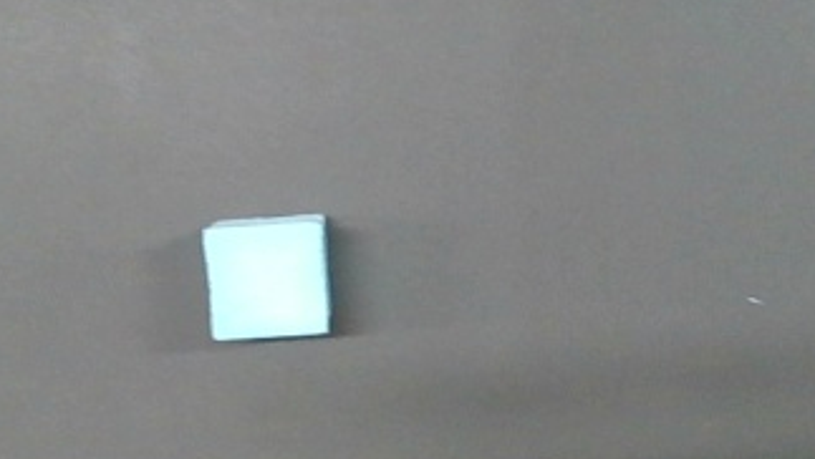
> how wide is the blue block, more than 1.3 in? (yes/no)
yes
